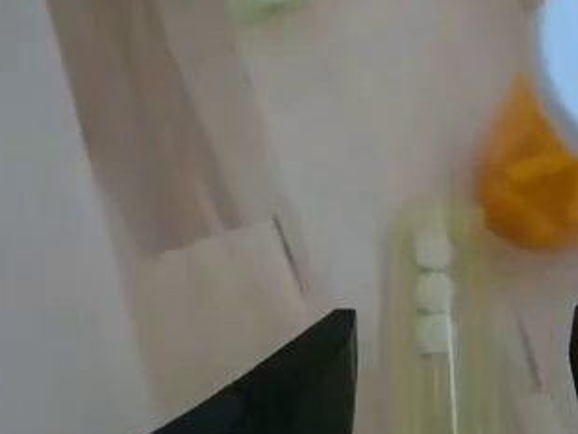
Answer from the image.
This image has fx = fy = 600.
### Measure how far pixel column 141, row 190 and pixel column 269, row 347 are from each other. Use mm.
Just about 50 millimeters.

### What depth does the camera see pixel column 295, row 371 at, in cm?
Estimated at 7.9 centimeters.

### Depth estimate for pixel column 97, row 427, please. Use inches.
The depth is 5.6 inches.

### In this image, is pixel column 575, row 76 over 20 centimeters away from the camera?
no

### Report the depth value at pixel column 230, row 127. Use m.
0.159 meters, roughly.

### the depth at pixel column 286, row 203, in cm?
About 15.2 centimeters.

